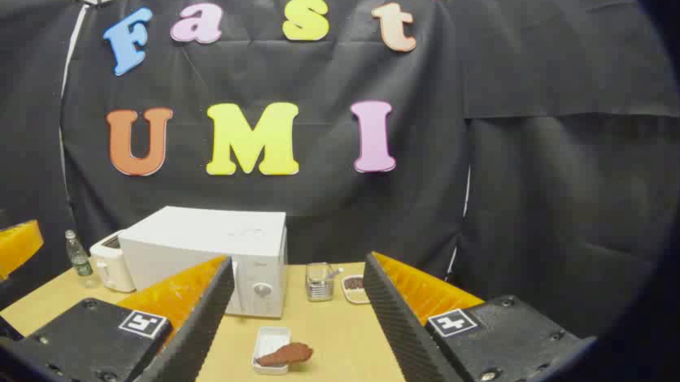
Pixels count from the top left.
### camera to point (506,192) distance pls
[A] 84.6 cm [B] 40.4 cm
[A]

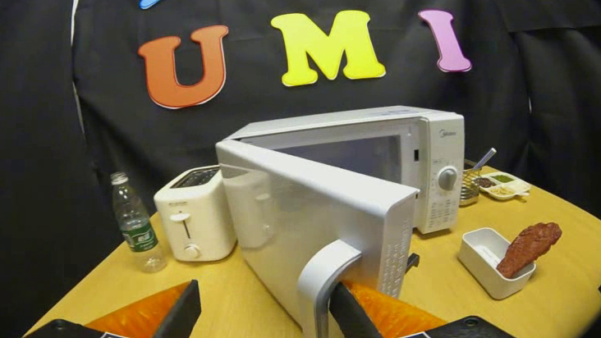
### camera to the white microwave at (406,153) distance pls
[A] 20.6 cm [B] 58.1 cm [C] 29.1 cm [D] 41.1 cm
[D]

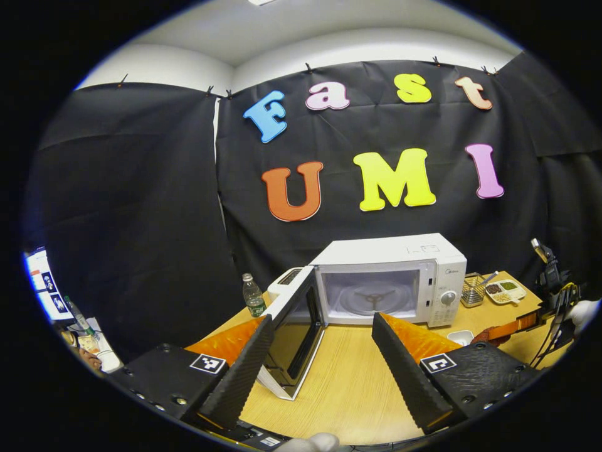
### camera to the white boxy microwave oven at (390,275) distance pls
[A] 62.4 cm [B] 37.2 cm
[A]

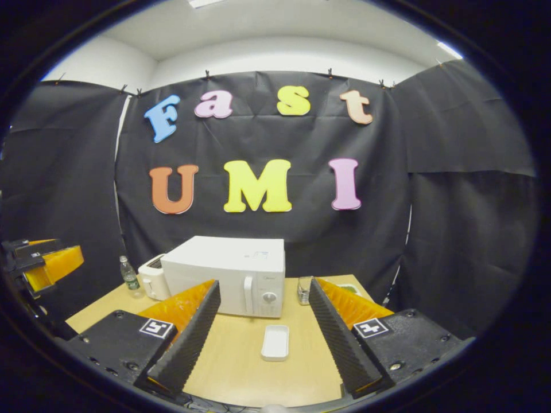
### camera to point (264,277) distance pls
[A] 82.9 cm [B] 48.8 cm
[B]

